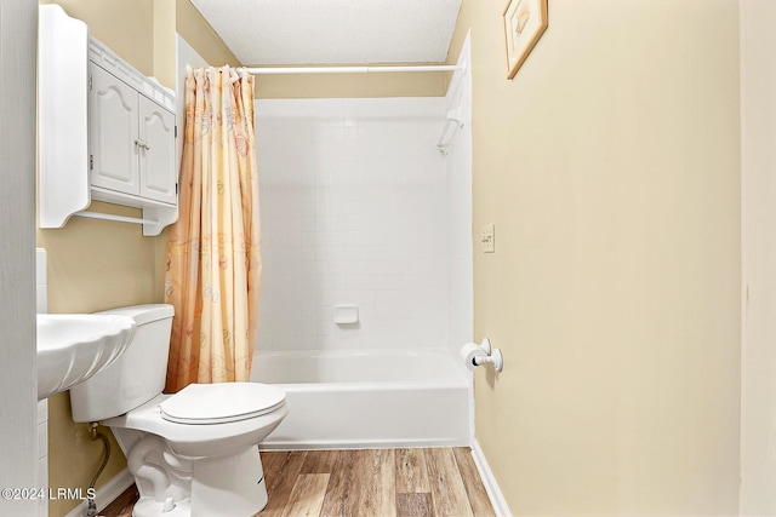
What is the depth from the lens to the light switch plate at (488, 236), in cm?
181.0
